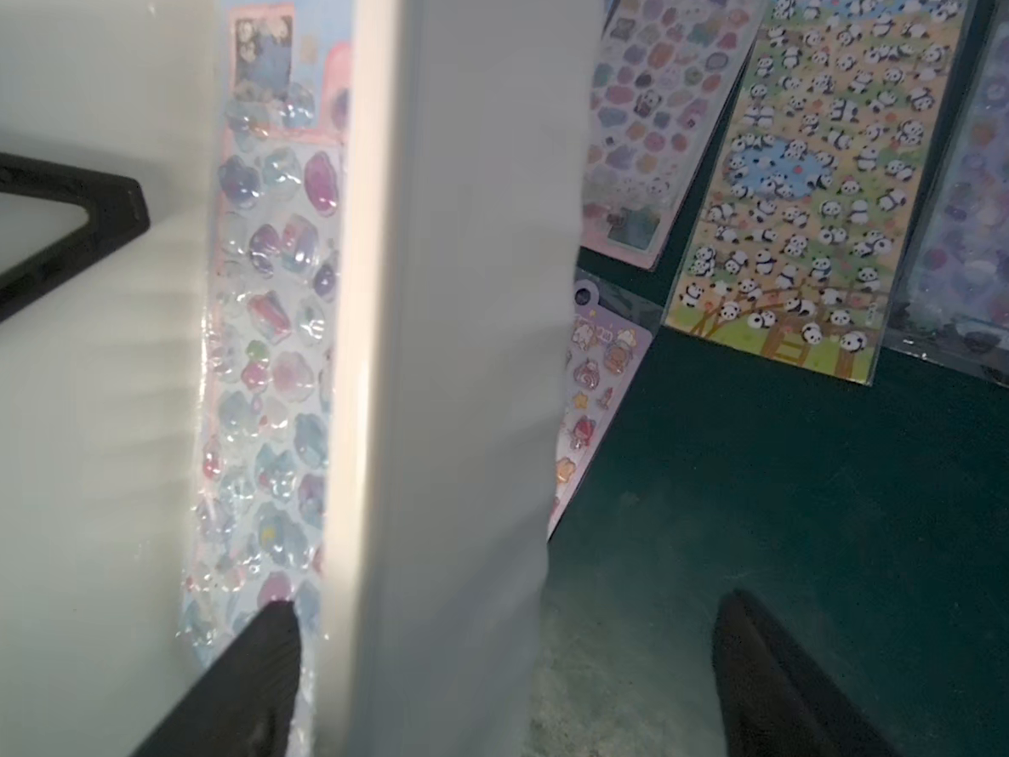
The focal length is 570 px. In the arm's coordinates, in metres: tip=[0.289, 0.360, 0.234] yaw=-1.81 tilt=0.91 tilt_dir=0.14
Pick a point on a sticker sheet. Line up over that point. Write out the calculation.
Sticker sheet: pixel (794, 249)
Spot straight below the gripper: (691, 583)
Gap right in the image: about 0.069 m
Gap up in the image: about 0.152 m
Image right, in the arm's axes = (cos(yaw), sin(yaw)) = (cos(-1.81), sin(-1.81)) = (-0.237, -0.972)
Image up, in the arm's axes = (-sin(yaw), cos(yaw)) = (0.972, -0.237)
Move = gap right * image right + gap up * image up = 0.069 * (-0.237, -0.972) + 0.152 * (0.972, -0.237) = (0.131, -0.103) m
New position = tip + move = (0.289, 0.360) + (0.131, -0.103) = (0.420, 0.257) m
Distance to move = sqrt(0.131^2 + (-0.103)^2) = 0.167 m
Lined up before the move (within 0.02 m)? 0.167 >= 0.02, so no
